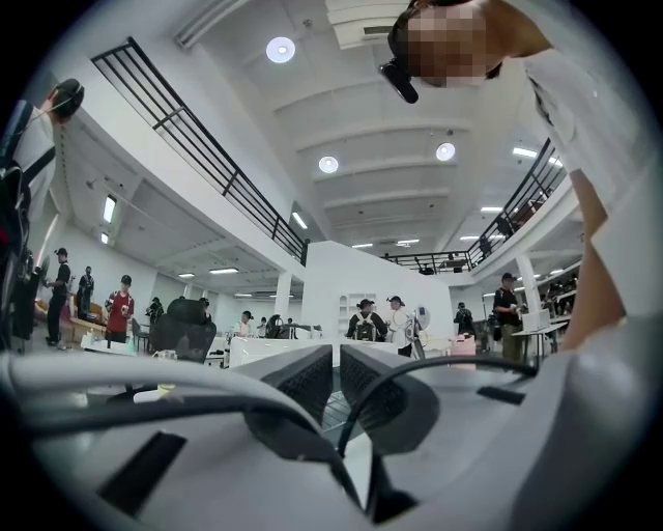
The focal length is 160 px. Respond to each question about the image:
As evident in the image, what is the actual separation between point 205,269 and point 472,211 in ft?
36.22

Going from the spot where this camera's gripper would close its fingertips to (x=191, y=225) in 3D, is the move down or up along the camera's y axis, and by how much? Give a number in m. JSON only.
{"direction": "up", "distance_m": 0.830}

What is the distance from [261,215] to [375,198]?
15.593 ft

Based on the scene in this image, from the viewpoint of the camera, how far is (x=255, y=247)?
281.6 cm

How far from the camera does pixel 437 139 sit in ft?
12.07

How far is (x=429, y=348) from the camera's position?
297.3 cm

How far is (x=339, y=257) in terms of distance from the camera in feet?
15.13

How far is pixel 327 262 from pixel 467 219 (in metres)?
7.14

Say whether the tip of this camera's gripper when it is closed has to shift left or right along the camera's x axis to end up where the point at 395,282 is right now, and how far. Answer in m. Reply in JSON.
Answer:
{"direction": "right", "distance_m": 1.628}

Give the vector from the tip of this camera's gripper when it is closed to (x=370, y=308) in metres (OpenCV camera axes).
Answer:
(0.685, 0.770, 2.718)

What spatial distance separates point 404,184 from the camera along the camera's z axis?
5.45m

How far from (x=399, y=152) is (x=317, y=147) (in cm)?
276.2

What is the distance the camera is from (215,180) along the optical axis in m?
2.09

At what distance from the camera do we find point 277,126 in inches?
137.25

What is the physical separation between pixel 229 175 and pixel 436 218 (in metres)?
8.35

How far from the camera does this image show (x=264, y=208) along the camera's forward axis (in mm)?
3317

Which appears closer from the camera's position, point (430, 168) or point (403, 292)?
point (403, 292)

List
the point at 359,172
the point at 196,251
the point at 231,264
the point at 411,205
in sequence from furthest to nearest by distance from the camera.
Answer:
1. the point at 411,205
2. the point at 359,172
3. the point at 231,264
4. the point at 196,251

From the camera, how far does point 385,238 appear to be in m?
8.48

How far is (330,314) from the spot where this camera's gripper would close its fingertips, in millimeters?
4079

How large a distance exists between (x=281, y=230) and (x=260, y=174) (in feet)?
5.30

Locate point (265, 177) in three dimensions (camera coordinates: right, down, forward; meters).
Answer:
(-1.721, -2.212, 3.486)

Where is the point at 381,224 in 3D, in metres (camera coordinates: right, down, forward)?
(2.426, -2.027, 7.521)

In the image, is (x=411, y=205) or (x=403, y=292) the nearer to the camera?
(x=403, y=292)

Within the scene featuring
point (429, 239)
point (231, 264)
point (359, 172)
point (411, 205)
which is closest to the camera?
point (231, 264)

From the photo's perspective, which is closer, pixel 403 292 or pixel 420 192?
pixel 403 292

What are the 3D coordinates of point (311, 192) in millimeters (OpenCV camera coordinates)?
(-847, -2773, 5620)
